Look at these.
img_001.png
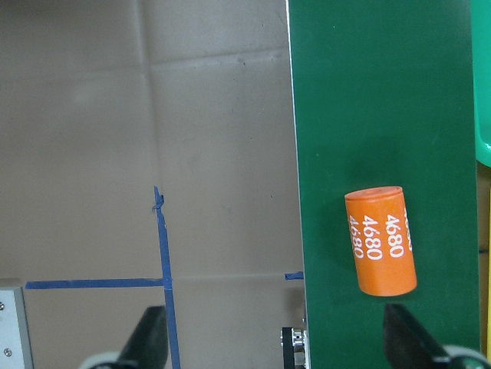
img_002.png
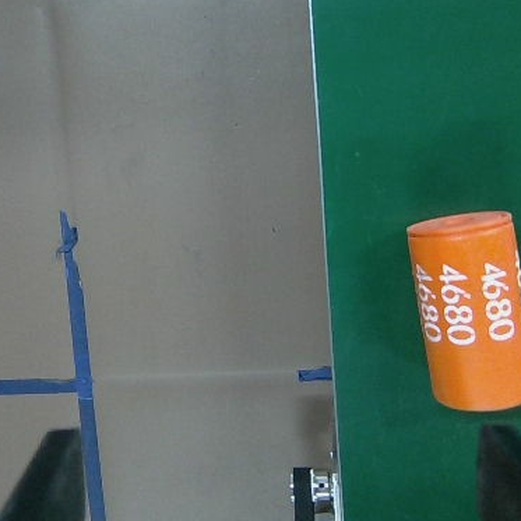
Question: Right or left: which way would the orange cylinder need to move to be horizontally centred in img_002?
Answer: left

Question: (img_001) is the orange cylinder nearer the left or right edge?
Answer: right

